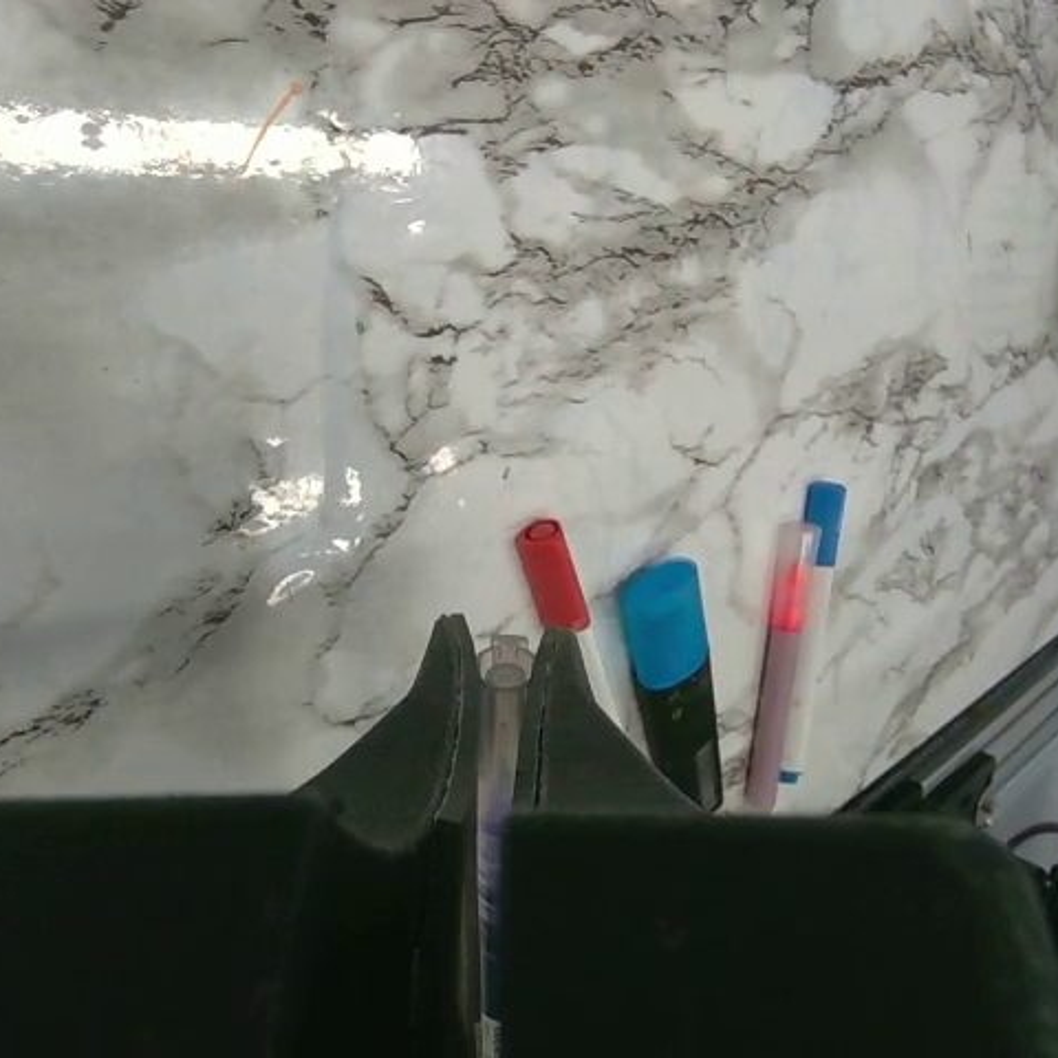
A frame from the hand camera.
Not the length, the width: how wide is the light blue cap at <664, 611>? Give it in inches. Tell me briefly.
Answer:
Best guess: 1.0 inches.
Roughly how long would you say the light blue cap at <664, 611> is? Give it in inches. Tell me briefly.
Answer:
Estimated 1.5 inches.
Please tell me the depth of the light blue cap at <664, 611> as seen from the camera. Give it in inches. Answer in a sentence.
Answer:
The light blue cap at <664, 611> sits about 9.8 inches away.
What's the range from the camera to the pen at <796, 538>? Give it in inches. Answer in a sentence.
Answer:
I'd estimate 12.3 inches.
